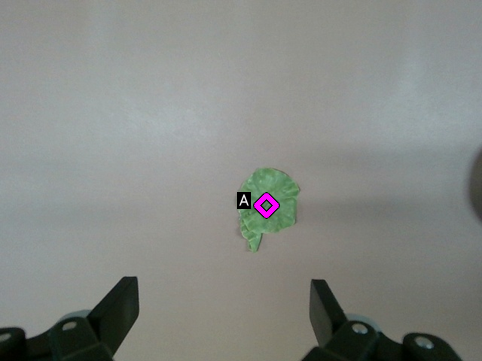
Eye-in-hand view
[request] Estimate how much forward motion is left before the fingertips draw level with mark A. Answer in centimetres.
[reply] approx. 33.8 cm
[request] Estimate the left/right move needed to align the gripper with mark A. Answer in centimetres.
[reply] 5.0 cm right
